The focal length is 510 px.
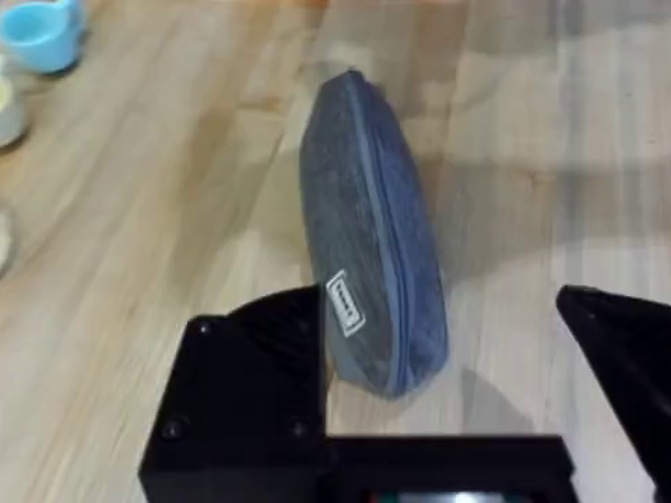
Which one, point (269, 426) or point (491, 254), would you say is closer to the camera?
point (269, 426)

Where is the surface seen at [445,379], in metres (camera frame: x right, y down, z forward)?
(0.072, 0.084, 0.336)

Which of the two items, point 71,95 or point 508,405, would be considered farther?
point 71,95

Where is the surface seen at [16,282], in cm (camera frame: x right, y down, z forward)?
(-22.6, 2.2, 35.7)

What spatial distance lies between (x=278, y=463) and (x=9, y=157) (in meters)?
0.409

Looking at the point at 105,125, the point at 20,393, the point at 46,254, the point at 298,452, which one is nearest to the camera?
the point at 298,452

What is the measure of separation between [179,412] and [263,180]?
29.7 cm

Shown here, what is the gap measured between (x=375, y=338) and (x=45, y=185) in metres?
0.292

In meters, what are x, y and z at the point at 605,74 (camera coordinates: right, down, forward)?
(0.253, -0.165, 0.481)

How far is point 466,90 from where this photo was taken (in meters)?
0.464

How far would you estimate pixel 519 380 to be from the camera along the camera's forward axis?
1.106ft

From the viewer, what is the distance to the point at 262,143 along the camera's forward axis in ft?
1.394

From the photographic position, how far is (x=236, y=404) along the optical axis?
0.128 meters

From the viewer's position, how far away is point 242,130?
0.431 metres

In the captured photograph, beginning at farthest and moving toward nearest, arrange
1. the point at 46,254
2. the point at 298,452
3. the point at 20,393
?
the point at 46,254
the point at 20,393
the point at 298,452

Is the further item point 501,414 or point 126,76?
point 126,76

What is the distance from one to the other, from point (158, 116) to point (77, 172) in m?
0.081

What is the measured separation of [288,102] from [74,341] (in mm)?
258

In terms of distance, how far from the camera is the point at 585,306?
0.615ft

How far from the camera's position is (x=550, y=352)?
0.347 m

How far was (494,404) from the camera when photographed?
0.329 metres

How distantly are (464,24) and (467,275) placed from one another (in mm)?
280

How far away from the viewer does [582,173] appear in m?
0.423
